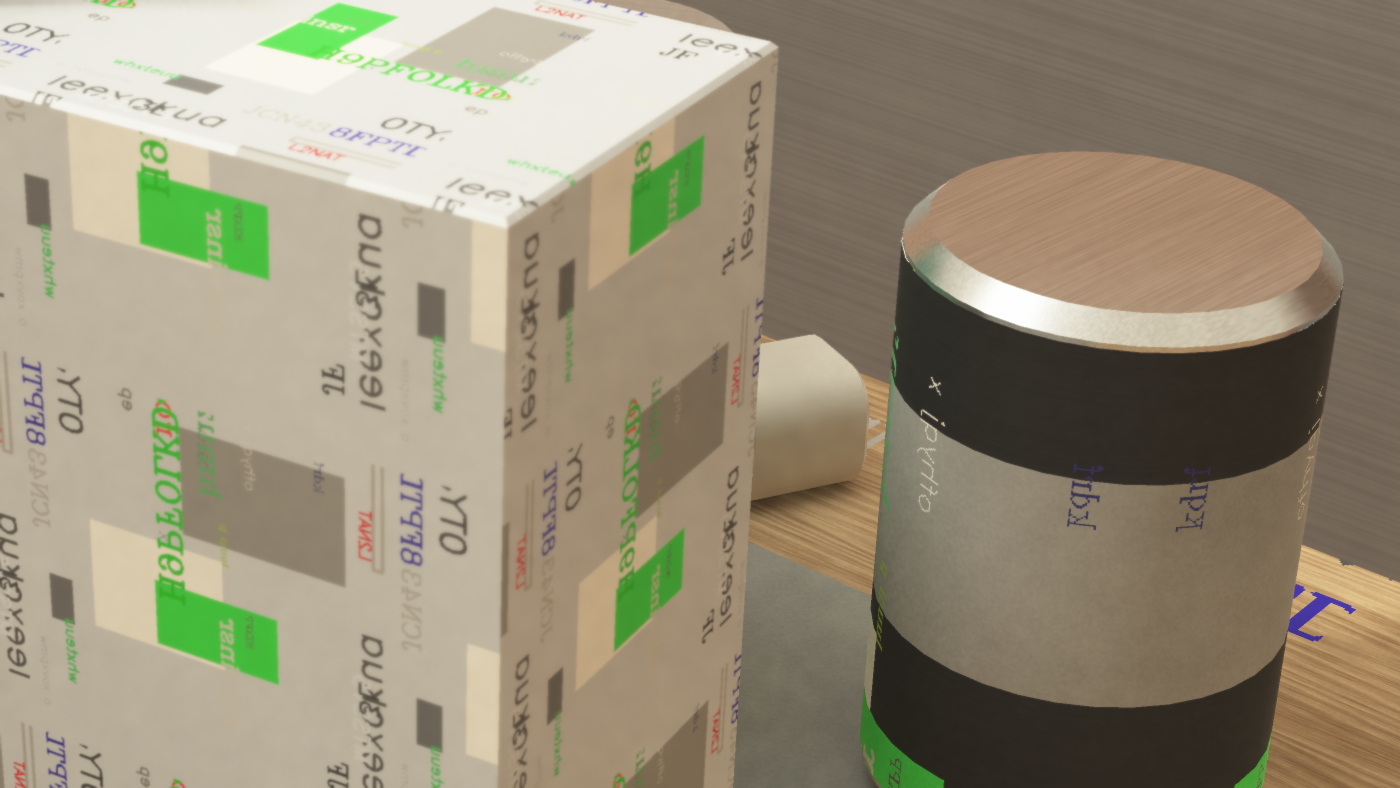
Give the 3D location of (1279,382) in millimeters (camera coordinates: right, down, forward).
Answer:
(94, -2, 481)

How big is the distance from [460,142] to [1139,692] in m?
0.198

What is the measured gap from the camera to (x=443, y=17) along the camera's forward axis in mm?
386

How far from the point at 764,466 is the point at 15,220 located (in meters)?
0.280

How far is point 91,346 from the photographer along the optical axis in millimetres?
367

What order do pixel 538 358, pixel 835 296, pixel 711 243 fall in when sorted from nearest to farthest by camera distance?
pixel 538 358 < pixel 711 243 < pixel 835 296

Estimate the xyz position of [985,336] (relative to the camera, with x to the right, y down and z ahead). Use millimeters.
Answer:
(46, -9, 479)

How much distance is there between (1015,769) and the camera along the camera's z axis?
20.05 inches

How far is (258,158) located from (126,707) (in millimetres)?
86

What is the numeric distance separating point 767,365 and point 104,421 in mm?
275

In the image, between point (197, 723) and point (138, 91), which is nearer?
point (138, 91)

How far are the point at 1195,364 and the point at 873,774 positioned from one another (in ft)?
0.358

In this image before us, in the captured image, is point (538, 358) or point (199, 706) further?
point (199, 706)

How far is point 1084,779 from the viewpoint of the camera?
0.507 metres

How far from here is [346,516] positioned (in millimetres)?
358

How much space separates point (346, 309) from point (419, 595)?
3.7cm

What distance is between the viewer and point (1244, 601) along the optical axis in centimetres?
50.0

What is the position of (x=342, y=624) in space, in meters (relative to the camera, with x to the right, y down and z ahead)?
(-0.044, 0.028, 0.366)

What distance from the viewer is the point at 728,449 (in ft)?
1.322

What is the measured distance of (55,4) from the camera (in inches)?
15.10

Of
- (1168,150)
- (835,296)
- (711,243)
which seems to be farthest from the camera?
(835,296)

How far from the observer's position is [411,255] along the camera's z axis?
13.30 inches
